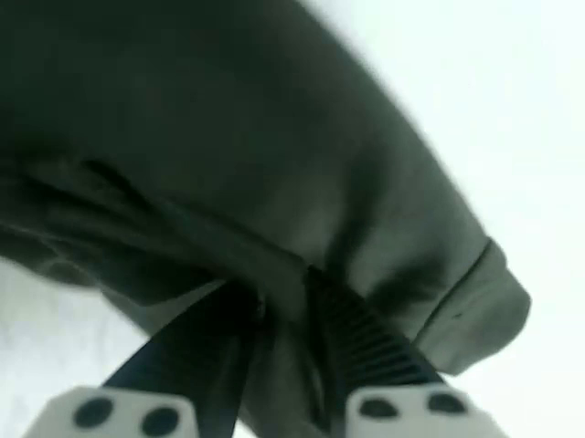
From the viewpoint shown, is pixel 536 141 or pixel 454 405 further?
pixel 536 141

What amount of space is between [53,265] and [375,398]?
0.115 meters

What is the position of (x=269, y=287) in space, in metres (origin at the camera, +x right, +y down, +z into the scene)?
(-0.010, 0.021, 0.126)

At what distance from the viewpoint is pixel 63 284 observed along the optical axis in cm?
14.3

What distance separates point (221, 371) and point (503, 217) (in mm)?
121

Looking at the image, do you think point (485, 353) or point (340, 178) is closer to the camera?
point (340, 178)

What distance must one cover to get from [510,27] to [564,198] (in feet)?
0.219

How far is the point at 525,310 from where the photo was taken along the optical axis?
0.544 ft

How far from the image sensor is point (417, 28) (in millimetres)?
135

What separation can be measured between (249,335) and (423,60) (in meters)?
0.104

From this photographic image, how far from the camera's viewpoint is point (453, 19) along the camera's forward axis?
136 mm

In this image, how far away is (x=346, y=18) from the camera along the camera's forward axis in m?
0.132

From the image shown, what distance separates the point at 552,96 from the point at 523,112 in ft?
0.039

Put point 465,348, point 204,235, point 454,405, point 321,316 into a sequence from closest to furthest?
point 454,405
point 321,316
point 204,235
point 465,348

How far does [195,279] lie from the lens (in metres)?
0.139

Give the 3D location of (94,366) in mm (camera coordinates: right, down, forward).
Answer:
(-76, 54, 152)

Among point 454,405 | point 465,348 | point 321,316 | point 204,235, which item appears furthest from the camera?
point 465,348

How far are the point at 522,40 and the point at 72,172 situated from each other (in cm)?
15.3

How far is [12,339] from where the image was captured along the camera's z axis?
0.146m

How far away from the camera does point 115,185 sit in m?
0.129

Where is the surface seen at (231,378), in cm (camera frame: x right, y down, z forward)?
(-1.6, 3.5, 9.1)

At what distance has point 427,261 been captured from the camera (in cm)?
14.4

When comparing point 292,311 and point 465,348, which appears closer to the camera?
point 292,311
